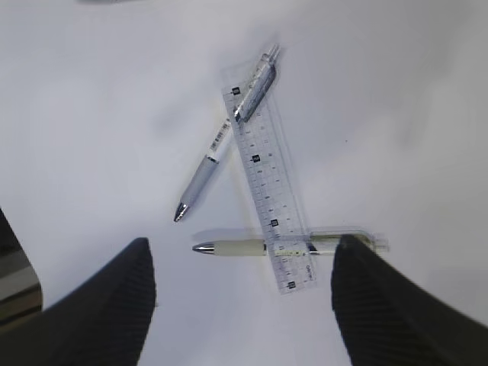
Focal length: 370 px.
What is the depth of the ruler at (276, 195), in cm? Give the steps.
Physical span: about 14.2 cm
Edges: (253, 115), (304, 289)
Span in the image = sqrt((304 - 253)^2 + (289 - 115)^2) = 181 px
Distance from the camera = focal length * physical span / span in the image = 370 * 14.2 / 181 = 29.0 cm
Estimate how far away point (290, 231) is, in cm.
28.7
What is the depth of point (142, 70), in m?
0.272
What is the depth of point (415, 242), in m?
0.295
